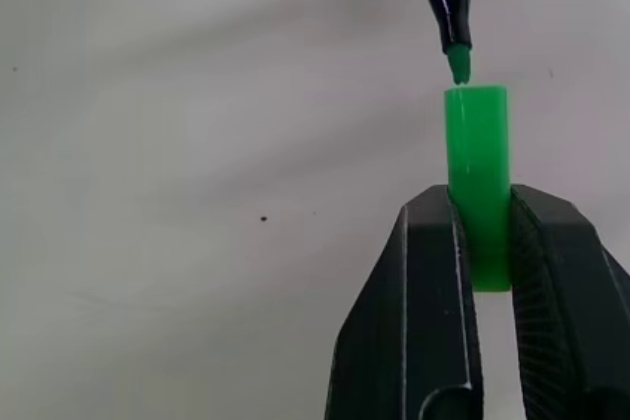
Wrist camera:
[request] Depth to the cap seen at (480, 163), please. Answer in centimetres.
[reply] 9.5cm
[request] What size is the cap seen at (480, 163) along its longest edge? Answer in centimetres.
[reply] 3.4cm
